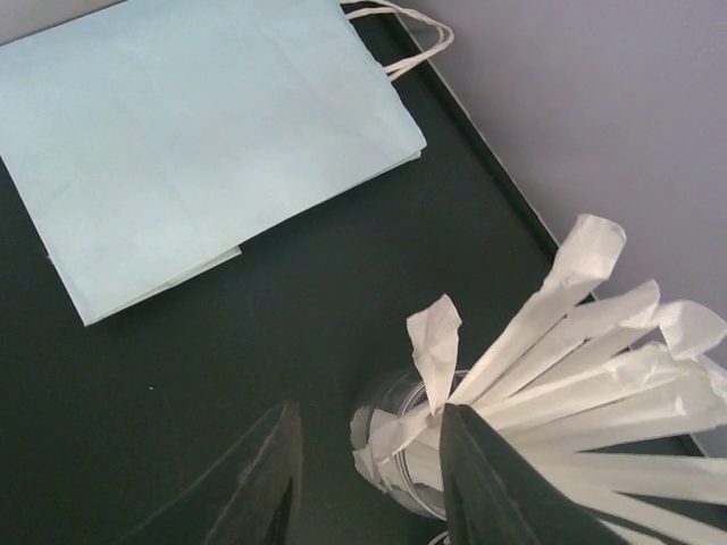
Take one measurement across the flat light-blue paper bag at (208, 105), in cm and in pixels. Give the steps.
Physical span ≈ 26.5 cm
Endpoints: (22, 199), (356, 32)
Apparent span = sqrt((356 - 22)^2 + (199 - 32)^2) = 373 px
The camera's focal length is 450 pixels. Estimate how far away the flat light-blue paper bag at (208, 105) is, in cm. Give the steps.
Depth = focal length * physical span / apparent span = 450 * 26.5 / 373 = 32.0 cm
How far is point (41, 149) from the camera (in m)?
0.293
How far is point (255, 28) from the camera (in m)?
0.333
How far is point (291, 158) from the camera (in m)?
0.317
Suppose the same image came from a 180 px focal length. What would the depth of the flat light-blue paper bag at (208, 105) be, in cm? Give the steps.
Depth = focal length * physical span / apparent span = 180 * 26.5 / 373 = 12.8 cm
